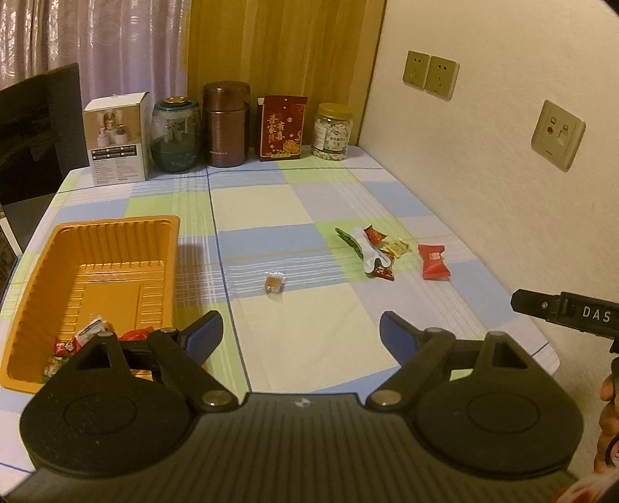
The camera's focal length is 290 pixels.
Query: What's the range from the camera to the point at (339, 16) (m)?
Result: approx. 0.578 meters
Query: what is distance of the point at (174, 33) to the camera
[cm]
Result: approx. 103.8 centimeters
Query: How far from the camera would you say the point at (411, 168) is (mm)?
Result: approx. 666 millimeters
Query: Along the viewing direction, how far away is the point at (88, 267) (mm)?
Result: approx. 361 millimeters
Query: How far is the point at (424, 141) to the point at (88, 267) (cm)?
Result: approx. 72.3 centimeters
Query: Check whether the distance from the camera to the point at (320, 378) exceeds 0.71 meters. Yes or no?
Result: no
